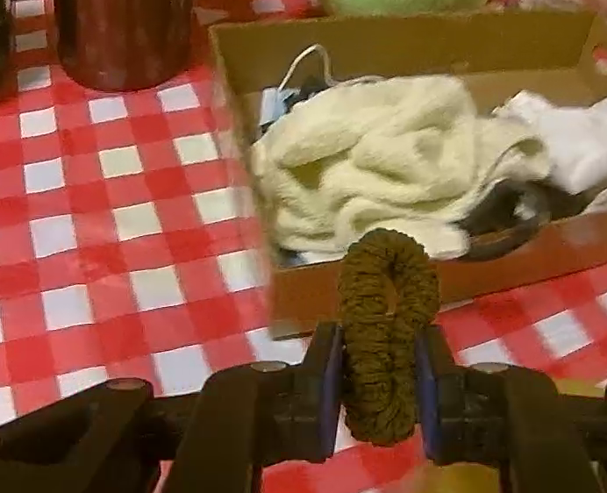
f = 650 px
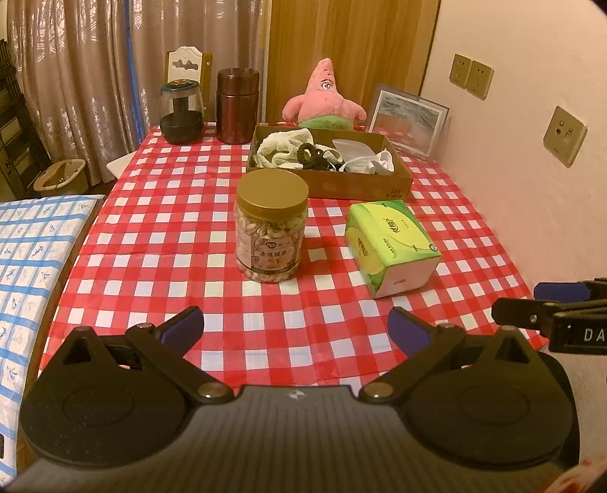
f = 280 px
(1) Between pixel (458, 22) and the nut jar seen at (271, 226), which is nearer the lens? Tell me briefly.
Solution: the nut jar seen at (271, 226)
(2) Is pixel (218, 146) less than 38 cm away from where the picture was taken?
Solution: No
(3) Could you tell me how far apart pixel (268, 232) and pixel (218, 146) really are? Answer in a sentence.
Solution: It's about 45.1 cm.
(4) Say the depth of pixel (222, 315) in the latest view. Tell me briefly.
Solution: 36.5 cm, roughly.
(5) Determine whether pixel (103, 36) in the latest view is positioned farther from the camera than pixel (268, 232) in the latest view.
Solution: Yes
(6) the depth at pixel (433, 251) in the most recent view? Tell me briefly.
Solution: Somewhere near 36.3 cm.
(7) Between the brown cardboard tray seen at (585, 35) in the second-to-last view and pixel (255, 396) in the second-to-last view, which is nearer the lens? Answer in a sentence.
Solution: That would be pixel (255, 396) in the second-to-last view.
